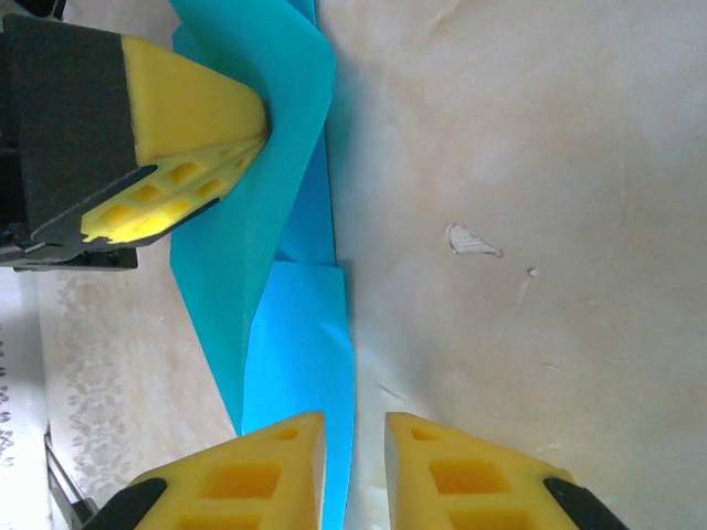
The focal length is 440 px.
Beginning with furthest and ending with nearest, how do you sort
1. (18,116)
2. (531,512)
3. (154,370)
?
(154,370)
(18,116)
(531,512)

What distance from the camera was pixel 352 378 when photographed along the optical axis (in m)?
0.115

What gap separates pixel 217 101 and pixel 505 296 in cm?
9.3

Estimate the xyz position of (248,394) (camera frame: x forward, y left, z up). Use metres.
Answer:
(0.140, 0.034, -0.040)

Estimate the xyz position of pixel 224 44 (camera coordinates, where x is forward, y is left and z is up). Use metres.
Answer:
(0.137, 0.041, 0.072)

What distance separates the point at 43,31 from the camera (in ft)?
0.354

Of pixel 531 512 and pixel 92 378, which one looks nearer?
pixel 531 512

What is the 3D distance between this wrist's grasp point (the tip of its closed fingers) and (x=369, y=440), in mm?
23

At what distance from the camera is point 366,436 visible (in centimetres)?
11.5

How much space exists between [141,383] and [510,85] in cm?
25.4

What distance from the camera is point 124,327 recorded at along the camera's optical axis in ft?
0.892

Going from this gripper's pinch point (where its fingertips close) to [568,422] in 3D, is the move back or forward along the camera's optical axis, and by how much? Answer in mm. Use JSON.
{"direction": "back", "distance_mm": 17}

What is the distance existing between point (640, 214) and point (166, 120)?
10.7cm

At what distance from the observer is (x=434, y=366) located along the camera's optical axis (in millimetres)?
97

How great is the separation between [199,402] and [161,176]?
11.6cm

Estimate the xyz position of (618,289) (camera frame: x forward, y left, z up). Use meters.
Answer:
(0.069, -0.042, -0.003)

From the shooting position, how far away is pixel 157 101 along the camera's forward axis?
0.362 ft

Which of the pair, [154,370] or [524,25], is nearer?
[524,25]

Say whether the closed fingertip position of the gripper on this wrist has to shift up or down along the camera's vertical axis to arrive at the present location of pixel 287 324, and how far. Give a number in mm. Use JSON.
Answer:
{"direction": "up", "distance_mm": 19}

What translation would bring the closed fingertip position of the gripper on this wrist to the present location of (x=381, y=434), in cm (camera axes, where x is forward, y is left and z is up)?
(1.8, -0.7, -0.7)

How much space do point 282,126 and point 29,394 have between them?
2.103 feet

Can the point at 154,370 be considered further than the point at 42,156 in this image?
Yes

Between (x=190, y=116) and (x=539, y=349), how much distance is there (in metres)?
0.102

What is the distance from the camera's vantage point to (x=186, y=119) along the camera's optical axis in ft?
0.375

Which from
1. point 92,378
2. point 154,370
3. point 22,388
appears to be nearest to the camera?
point 154,370

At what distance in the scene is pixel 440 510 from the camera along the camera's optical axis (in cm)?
5.7

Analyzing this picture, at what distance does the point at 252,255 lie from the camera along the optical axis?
5.28 inches
